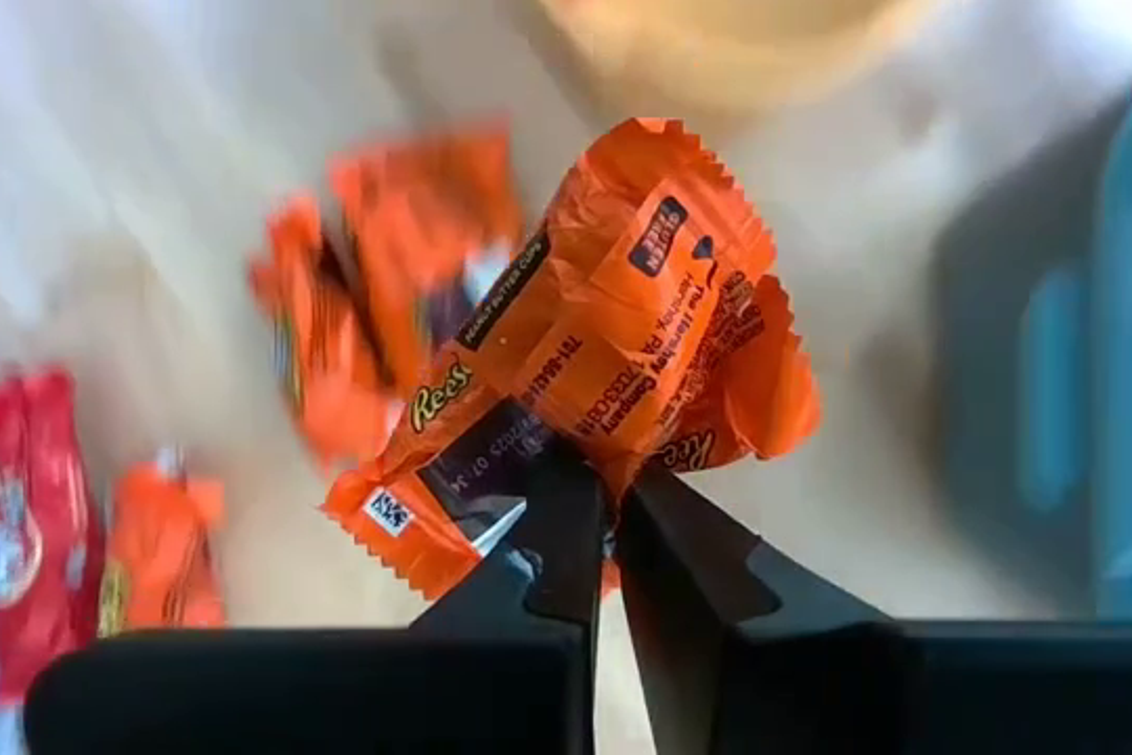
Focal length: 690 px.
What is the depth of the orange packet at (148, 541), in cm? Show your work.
True span ≈ 2.5 cm
Opposite edges: (110, 542), (207, 540)
Apparent span = √((207 - 110)² + (542 - 540)²) = 97 px
Depth = focal length × true span / apparent span = 690 × 2.5 / 97 = 17.8 cm
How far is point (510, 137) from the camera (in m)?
0.200
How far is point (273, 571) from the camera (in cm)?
20.3
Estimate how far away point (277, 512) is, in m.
0.202
